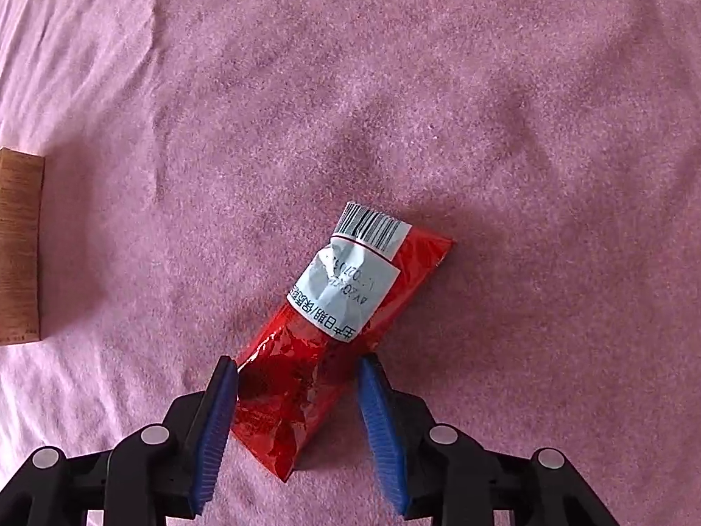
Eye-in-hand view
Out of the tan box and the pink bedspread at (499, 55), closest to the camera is the pink bedspread.
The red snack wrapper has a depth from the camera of 118 millimeters.
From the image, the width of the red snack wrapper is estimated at 30 millimeters.
